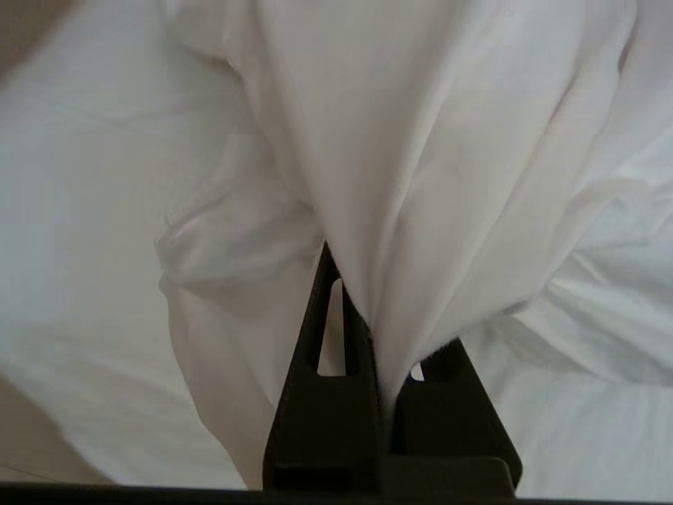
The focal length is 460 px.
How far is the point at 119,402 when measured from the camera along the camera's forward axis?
0.876ft

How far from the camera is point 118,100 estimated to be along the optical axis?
0.31 m

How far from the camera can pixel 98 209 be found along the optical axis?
27.6 centimetres

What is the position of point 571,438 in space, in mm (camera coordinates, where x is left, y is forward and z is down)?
(-151, 293, 119)

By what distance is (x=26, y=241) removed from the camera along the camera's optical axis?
0.26m

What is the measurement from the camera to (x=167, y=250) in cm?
26.4

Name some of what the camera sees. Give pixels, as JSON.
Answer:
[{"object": "duvet", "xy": [436, 139]}]

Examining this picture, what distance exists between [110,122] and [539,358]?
0.33 m

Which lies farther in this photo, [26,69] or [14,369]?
[26,69]

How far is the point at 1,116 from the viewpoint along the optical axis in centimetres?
29.3

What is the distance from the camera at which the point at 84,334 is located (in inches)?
10.16

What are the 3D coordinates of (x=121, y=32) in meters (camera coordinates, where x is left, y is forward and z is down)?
(0.161, 0.337, -0.164)

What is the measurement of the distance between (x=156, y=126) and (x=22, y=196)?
9.3 centimetres

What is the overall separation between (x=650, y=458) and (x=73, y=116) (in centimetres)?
44.1

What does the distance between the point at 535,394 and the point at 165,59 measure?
1.139 ft

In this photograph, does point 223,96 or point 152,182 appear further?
point 223,96

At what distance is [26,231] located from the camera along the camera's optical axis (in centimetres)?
26.4

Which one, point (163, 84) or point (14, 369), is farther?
point (163, 84)
